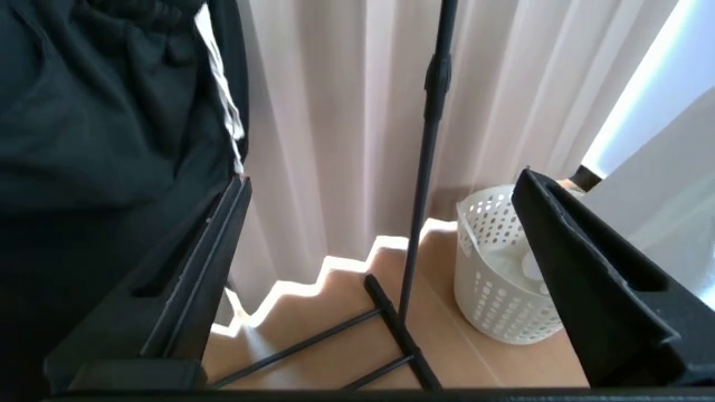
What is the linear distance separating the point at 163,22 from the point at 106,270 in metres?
0.200

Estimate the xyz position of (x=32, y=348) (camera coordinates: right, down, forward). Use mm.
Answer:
(-216, 102, 247)

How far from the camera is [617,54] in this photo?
109.7 cm

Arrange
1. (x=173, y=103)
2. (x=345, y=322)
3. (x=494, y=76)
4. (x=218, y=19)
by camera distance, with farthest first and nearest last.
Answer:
(x=345, y=322) → (x=494, y=76) → (x=218, y=19) → (x=173, y=103)

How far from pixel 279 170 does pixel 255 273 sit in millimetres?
370

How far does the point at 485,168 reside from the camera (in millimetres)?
1226

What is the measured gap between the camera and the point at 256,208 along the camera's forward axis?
90.5cm

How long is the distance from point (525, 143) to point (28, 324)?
1.307 meters

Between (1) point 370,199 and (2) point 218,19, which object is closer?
(2) point 218,19

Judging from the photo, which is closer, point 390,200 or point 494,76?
point 494,76

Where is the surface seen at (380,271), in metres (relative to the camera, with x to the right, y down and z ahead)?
(0.092, 0.249, 1.250)

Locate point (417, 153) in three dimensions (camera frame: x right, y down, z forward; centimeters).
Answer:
(17.8, -12.6, 102.9)

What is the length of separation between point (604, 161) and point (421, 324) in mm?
971

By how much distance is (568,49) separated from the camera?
0.997 m

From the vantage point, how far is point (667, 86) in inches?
44.82

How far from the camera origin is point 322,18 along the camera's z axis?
0.675m

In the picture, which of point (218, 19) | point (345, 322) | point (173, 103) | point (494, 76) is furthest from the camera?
point (345, 322)

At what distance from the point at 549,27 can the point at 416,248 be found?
0.652 m

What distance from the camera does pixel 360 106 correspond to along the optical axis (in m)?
0.791

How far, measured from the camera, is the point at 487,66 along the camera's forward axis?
913 mm

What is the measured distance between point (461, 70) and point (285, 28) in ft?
1.521

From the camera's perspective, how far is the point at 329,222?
1106 mm

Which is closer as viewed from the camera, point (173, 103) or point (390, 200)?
point (173, 103)
